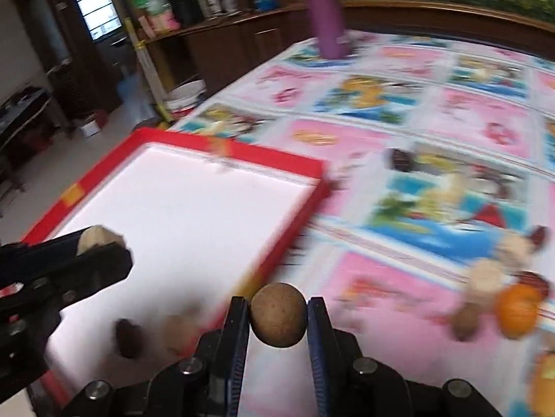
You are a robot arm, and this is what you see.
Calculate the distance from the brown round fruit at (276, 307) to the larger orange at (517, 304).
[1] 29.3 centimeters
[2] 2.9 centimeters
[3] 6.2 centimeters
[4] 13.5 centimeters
4

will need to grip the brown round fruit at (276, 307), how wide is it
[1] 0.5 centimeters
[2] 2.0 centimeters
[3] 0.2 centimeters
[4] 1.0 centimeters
2

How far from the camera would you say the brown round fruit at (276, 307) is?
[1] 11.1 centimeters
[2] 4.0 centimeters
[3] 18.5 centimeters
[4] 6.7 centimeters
1

